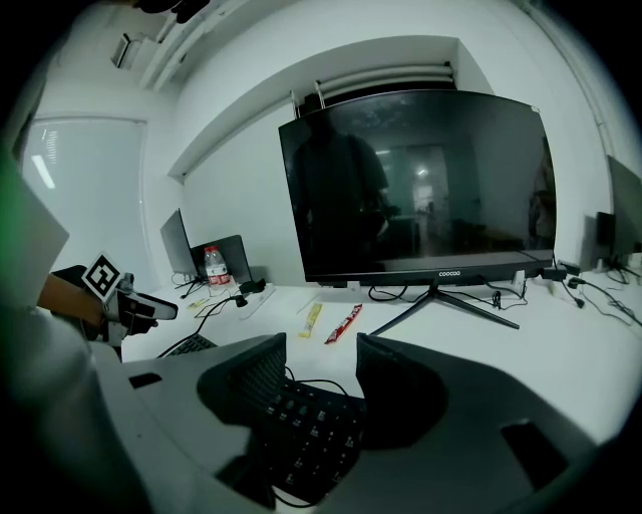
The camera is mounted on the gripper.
Question: What's the z-distance of the surface at <308, 177> from the camera?
Answer: 28.1 centimetres.

Question: Range to the surface at <381, 194>?
Answer: 24.4 centimetres.

Question: i need the depth for the surface at <248, 195>
Answer: 79.9 centimetres.

Question: Which one's further back, the surface at <392, 261> or the surface at <237, 247>?
Answer: The surface at <237, 247>.

